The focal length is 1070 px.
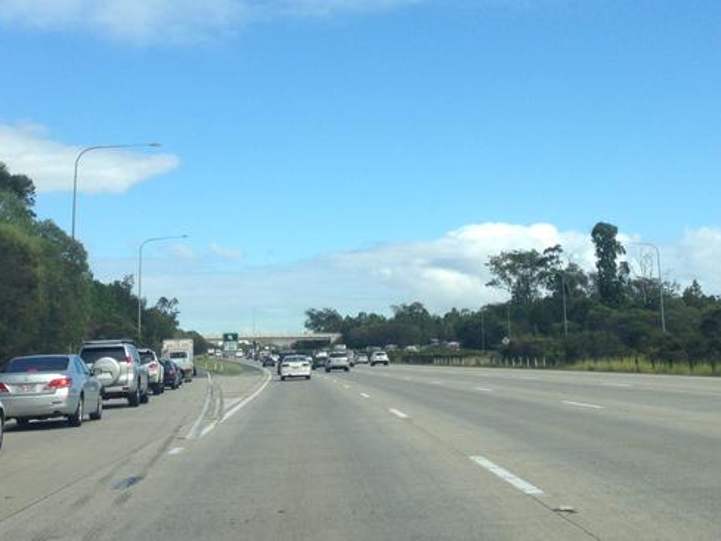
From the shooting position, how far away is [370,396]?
35.2m

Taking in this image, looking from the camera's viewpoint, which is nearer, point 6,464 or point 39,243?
point 6,464

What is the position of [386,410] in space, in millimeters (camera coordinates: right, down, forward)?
(660, 3559, 27216)

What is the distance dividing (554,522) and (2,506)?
594cm

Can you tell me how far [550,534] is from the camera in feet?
29.9

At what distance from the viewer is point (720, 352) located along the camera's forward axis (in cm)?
5626

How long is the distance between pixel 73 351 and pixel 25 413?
33252 millimetres

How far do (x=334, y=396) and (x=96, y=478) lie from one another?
22.4 meters

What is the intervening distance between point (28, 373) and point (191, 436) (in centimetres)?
474

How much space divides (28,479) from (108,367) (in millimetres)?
17888

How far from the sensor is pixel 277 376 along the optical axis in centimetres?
7271

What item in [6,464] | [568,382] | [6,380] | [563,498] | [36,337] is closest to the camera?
[563,498]

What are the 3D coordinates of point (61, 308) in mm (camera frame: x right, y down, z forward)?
(-15653, 1971, 55941)

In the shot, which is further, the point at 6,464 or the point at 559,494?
the point at 6,464

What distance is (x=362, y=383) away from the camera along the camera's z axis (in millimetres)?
49469

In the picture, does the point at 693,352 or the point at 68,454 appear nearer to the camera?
the point at 68,454

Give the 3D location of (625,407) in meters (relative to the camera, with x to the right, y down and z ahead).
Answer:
(6.30, 3.25, 25.33)

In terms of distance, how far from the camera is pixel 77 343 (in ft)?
192

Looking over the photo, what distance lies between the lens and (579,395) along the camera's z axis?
31942 millimetres

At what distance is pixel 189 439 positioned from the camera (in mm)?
19529

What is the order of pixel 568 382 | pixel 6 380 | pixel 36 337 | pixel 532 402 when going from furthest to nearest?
pixel 36 337, pixel 568 382, pixel 532 402, pixel 6 380

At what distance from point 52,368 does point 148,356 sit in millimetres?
19189

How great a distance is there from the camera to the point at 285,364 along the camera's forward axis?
2433 inches
